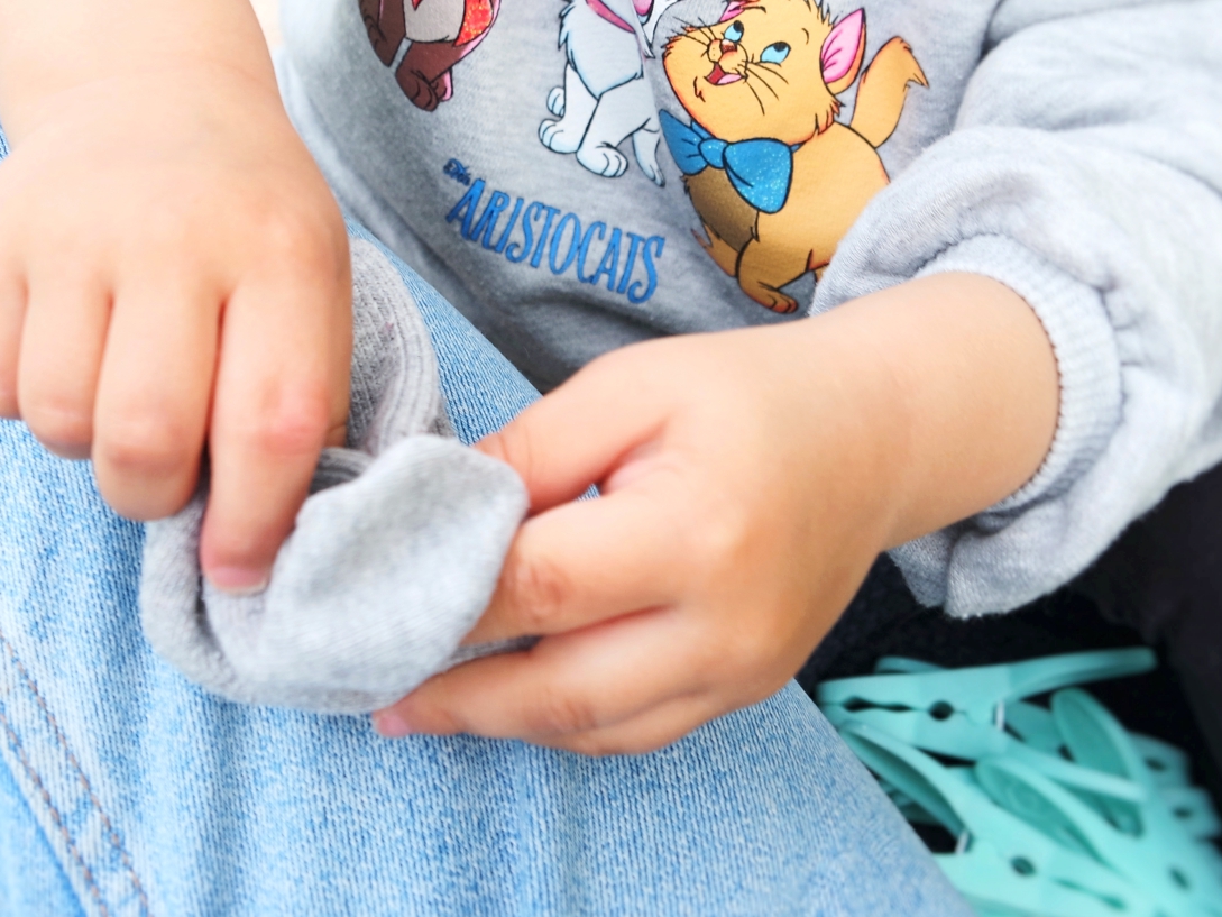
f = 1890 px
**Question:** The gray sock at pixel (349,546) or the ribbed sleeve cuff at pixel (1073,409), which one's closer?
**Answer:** gray sock

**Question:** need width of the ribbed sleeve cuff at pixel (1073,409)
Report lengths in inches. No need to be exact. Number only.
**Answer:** 3

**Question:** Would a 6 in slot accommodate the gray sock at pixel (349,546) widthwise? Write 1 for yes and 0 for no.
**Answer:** 1

